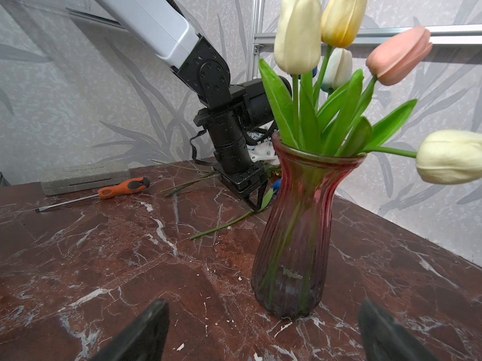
Listing them left to right as the camera sees them, which should I name first, the vase or the pink tulip @ (401, 52)?
the vase
To carry something from the cream tulip @ (457, 159) over to the vase, which direction in the camera image does the arm travel, right or left?
left
Measuring in pixels up from the bottom edge of the photo, is the vase at a lesser height than the cream tulip @ (457, 159)?
yes
